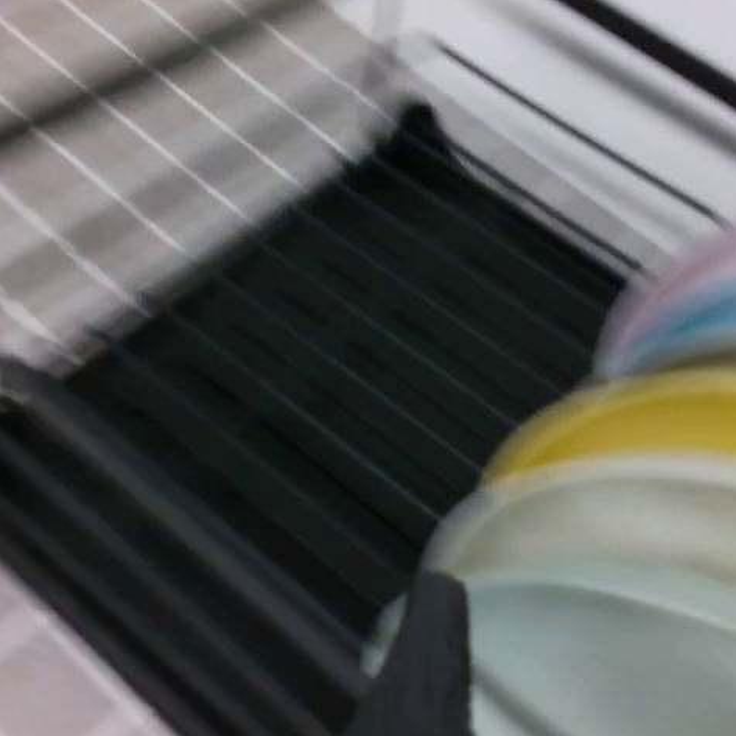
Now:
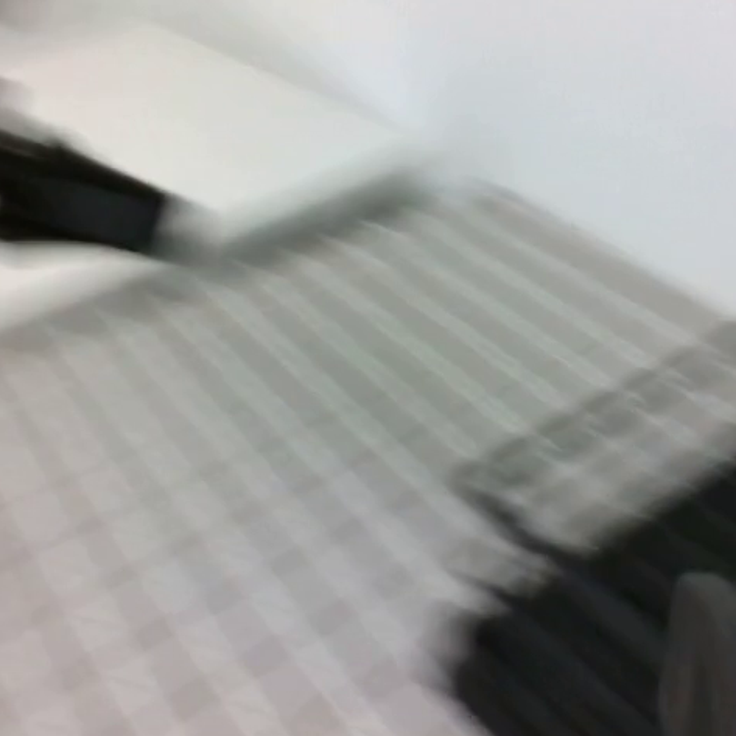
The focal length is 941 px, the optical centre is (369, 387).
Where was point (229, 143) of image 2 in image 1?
out of view
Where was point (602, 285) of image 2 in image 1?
out of view
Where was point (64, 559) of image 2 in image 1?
out of view
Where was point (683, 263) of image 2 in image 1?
out of view
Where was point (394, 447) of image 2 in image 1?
out of view
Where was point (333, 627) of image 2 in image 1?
out of view
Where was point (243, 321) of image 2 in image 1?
out of view
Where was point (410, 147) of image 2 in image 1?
out of view
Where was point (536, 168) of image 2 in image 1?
out of view
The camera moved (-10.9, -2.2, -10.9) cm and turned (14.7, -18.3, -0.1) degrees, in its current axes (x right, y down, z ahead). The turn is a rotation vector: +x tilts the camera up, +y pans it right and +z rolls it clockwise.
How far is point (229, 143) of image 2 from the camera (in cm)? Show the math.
Same point in image 1: out of view, so can't triangulate
Estimated depth ≈ 86.9 cm
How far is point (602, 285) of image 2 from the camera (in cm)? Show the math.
Same point in image 1: out of view, so can't triangulate
Estimated depth ≈ 67.8 cm
